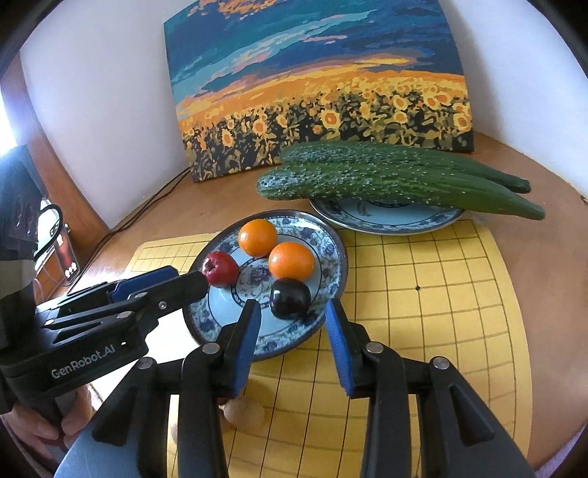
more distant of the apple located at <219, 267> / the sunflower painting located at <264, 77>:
sunflower painting
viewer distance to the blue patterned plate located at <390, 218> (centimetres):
19.2
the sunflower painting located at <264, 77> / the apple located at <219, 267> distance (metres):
0.294
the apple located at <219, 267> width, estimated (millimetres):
32
